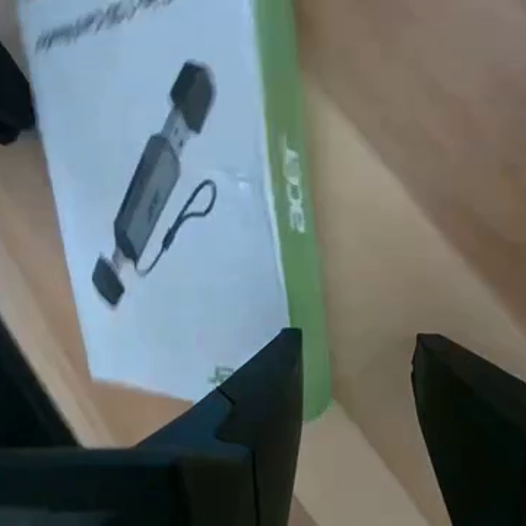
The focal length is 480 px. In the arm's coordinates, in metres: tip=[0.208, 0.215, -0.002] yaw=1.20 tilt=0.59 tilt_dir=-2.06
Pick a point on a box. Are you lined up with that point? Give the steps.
Box: pixel (165, 190)
Spot straight below the gripper: (382, 331)
Gap right in the picture ~ -0.059 m
Gap up in the picture ~ 0.032 m
Picture right, in the arm's axes = (cos(yaw), sin(yaw)) = (cos(1.20), sin(1.20)) = (0.362, 0.932)
Picture up, in the arm's axes = (-sin(yaw), cos(yaw)) = (-0.932, 0.362)
Move = gap right * picture right + gap up * picture up = -0.059 * (0.362, 0.932) + 0.032 * (-0.932, 0.362) = (-0.051, -0.043) m
Target = tip + move = (0.208, 0.215) + (-0.051, -0.043) = (0.157, 0.172) m
Length of the move = sqrt((-0.051)**2 + (-0.043)**2) = 0.067 m
Lined up (within 0.02 m)? 0.067 >= 0.02, so no
